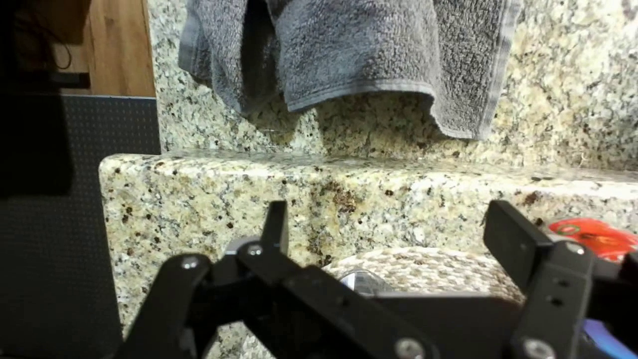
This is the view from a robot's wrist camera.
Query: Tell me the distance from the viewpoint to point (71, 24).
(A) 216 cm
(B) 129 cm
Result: B
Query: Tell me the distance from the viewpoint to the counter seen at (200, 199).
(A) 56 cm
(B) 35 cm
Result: B
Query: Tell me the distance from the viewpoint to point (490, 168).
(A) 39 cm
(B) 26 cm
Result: A
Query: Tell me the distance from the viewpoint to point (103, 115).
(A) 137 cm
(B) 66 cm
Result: A
